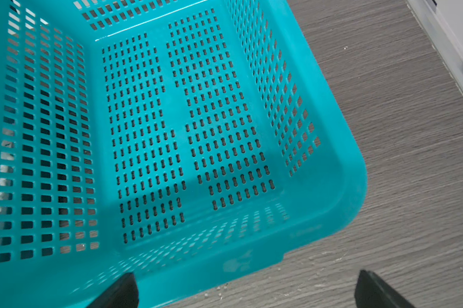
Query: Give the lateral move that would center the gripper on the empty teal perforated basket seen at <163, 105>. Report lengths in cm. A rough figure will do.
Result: Close to 11 cm to the left.
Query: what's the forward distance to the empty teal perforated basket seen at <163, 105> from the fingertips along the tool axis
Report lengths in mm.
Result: 211 mm along the approach axis.
